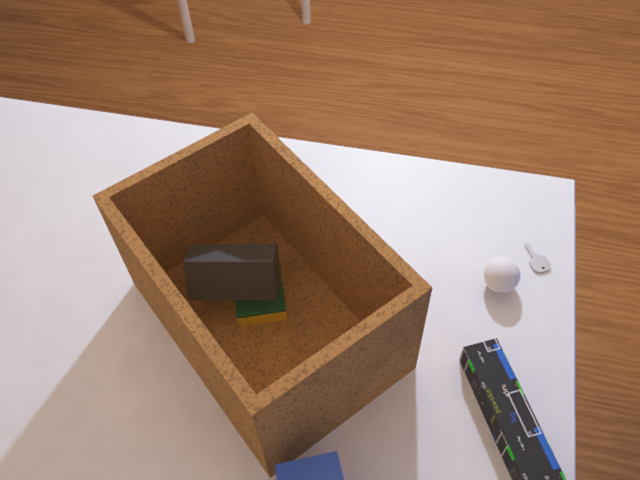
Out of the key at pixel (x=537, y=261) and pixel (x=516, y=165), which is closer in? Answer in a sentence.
Checking the key at pixel (x=537, y=261) against pixel (x=516, y=165), the one with less depth is the key at pixel (x=537, y=261).

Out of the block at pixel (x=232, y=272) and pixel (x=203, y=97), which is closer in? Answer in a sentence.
Checking the block at pixel (x=232, y=272) against pixel (x=203, y=97), the one with less depth is the block at pixel (x=232, y=272).

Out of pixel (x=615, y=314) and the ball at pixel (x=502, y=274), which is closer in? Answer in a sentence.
Checking pixel (x=615, y=314) against the ball at pixel (x=502, y=274), the one with less depth is the ball at pixel (x=502, y=274).

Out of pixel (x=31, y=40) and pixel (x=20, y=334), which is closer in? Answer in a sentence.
Checking pixel (x=31, y=40) against pixel (x=20, y=334), the one with less depth is pixel (x=20, y=334).

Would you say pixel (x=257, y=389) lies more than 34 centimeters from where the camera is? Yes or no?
yes

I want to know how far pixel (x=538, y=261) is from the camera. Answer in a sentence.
Pixel (x=538, y=261) is at a depth of 81.6 centimeters.

